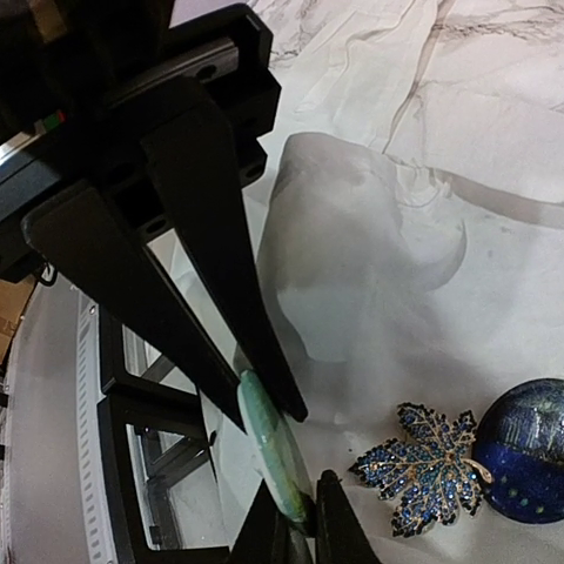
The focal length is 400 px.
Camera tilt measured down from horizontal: 41 degrees
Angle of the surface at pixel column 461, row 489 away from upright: 75 degrees
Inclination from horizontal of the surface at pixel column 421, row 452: 24 degrees
